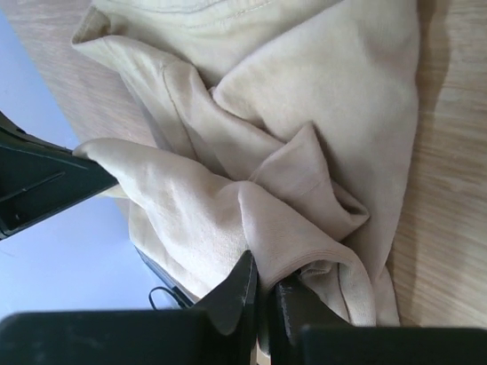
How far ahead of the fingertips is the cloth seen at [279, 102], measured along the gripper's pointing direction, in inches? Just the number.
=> 1.7
